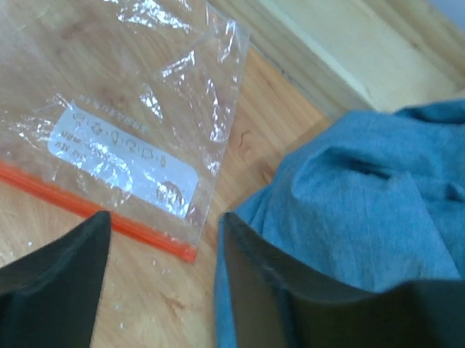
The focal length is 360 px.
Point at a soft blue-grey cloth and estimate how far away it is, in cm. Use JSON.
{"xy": [370, 203], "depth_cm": 21.9}
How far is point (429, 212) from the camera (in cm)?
24.6
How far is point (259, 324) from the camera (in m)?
0.085
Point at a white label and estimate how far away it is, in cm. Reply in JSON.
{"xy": [132, 165], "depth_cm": 32.4}
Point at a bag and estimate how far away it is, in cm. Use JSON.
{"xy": [87, 88], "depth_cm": 34.1}
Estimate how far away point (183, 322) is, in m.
0.286
